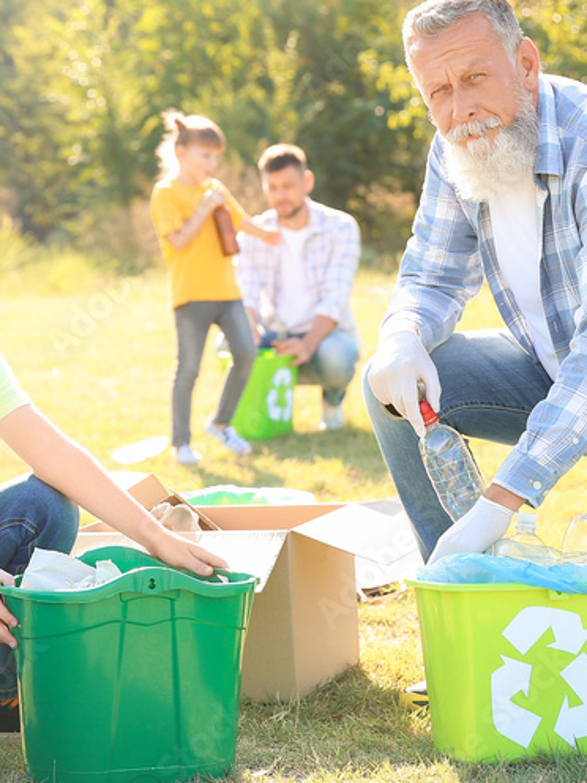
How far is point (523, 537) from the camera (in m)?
2.518
